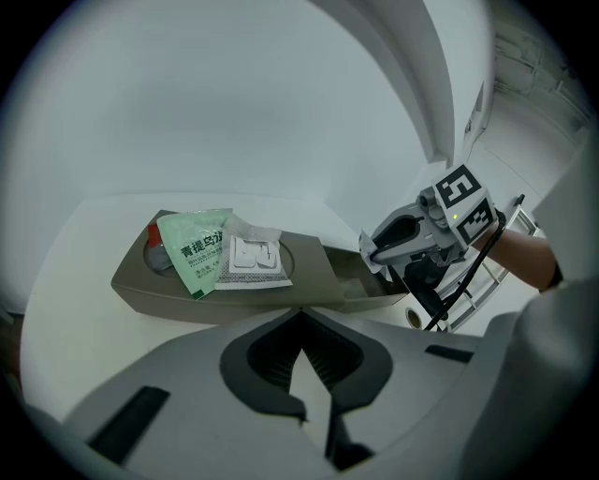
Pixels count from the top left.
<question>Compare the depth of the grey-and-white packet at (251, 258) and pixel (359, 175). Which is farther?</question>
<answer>Pixel (359, 175) is farther.</answer>
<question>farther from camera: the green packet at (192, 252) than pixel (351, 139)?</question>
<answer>no</answer>
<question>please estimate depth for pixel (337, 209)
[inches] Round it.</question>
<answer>Roughly 27 inches from the viewpoint.</answer>
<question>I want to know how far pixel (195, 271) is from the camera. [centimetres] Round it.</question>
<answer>The camera is 11 centimetres from pixel (195, 271).</answer>
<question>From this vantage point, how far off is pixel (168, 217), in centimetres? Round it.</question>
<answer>Maybe 12 centimetres.</answer>
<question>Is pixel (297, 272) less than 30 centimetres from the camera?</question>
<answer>yes</answer>
